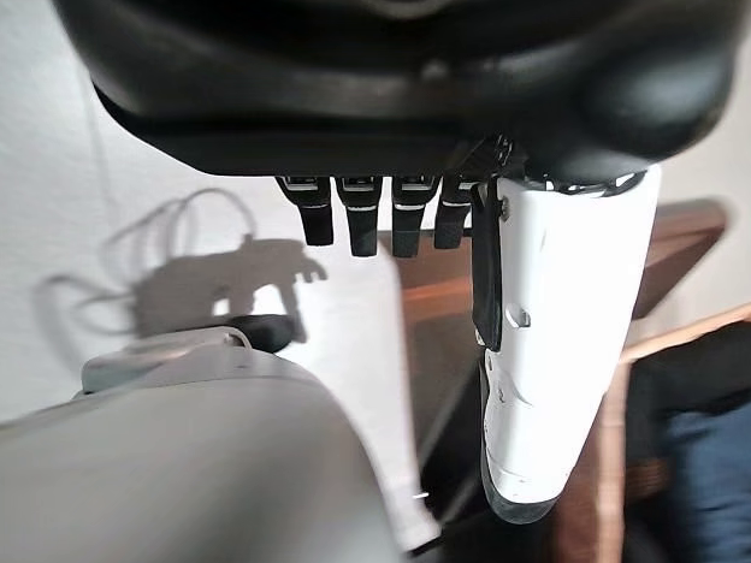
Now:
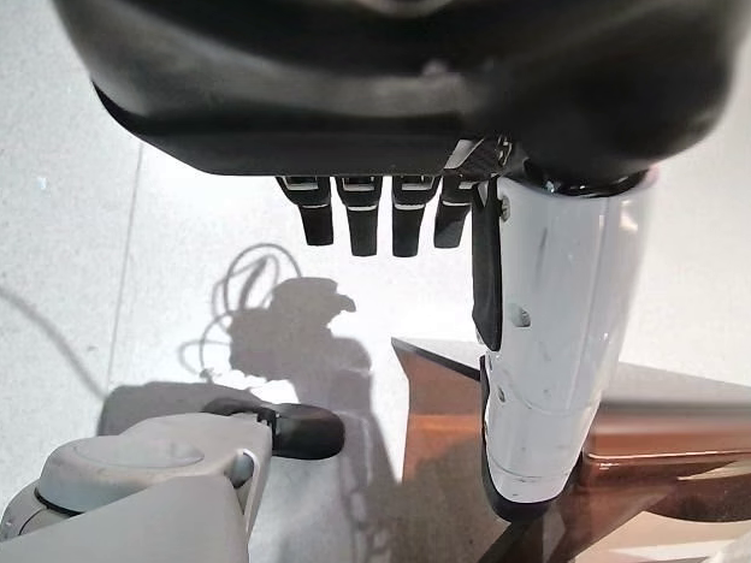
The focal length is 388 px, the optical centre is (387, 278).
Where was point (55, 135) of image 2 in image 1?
out of view
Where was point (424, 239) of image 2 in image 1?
hidden
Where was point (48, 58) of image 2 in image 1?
out of view
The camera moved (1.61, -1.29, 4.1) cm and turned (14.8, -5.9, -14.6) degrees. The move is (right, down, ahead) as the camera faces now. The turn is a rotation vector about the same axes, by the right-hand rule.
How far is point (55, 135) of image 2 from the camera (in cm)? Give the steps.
Same point in image 1: out of view, so can't triangulate
Depth by eye ≈ 50.8 cm
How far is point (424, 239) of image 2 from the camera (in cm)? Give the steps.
Same point in image 1: hidden, so can't triangulate
Depth by eye ≈ 61.1 cm
